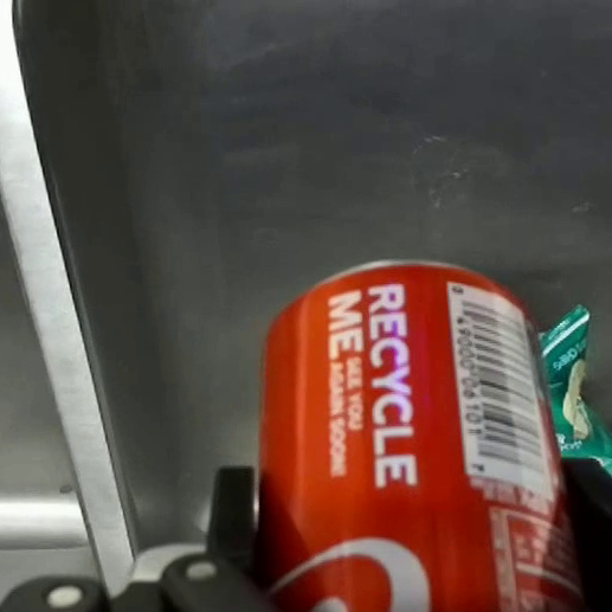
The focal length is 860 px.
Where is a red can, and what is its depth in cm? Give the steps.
Location: (399, 403)
Opposite edges: (260, 490), (561, 475)
Size in pixels = √((561 - 260)² + (490 - 475)²) = 301 px
True size ≈ 5.1 cm
Depth = focal length × true size / size in pixels = 860 × 5.1 / 301 = 14.6 cm
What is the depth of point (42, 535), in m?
0.621
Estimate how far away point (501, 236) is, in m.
0.490
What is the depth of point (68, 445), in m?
0.446
